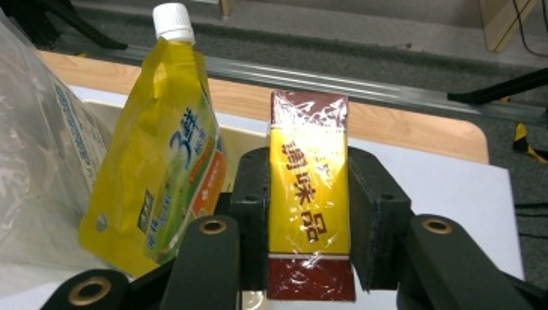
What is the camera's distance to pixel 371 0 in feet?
4.896

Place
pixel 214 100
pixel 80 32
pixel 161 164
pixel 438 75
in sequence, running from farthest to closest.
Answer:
pixel 80 32
pixel 438 75
pixel 214 100
pixel 161 164

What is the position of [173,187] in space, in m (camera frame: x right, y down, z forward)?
(-0.051, 0.017, 0.168)

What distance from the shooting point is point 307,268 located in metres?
0.087

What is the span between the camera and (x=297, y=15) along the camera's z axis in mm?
1458

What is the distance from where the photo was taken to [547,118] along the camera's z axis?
110.2cm

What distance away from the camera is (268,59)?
1321mm

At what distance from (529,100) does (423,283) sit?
1.417 meters

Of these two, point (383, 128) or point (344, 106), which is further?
point (383, 128)

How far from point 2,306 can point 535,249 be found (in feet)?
3.735

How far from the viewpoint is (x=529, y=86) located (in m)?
1.011

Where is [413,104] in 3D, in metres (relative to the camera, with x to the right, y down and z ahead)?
(0.502, -0.182, 1.170)

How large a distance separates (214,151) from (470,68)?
1.354 m

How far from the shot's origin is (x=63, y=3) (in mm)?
1346

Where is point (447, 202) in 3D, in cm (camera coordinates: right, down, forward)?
(17.9, 4.9, 33.5)

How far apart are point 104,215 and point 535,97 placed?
4.756ft

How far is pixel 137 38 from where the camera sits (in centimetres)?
142.9

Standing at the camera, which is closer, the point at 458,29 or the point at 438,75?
the point at 438,75

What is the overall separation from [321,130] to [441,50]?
1.441 meters

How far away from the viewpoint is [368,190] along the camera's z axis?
79 millimetres

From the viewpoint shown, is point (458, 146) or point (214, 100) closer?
point (458, 146)

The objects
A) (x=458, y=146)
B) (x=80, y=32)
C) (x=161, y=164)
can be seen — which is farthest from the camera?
(x=80, y=32)

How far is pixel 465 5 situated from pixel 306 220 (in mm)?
1752
